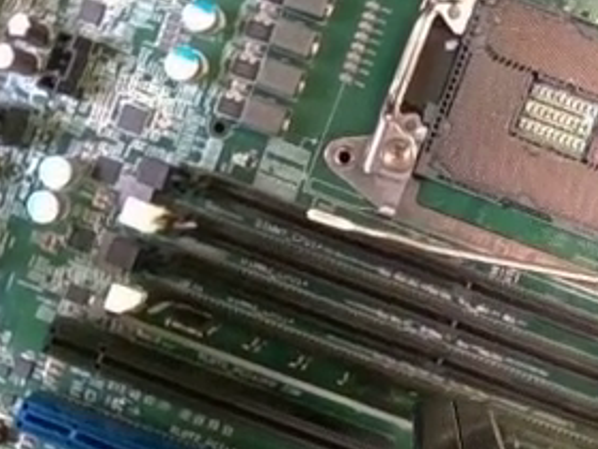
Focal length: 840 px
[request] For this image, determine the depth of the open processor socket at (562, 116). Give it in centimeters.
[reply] Roughly 20.5 cm from the viewpoint.
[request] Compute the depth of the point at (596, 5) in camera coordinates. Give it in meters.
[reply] 0.202 m.
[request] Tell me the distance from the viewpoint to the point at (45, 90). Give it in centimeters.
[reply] It's about 22.0 cm away.
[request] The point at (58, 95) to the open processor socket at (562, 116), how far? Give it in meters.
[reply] I'd say 0.128 m.
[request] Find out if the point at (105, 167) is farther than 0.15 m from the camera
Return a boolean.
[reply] true
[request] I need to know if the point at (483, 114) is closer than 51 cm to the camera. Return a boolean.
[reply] true
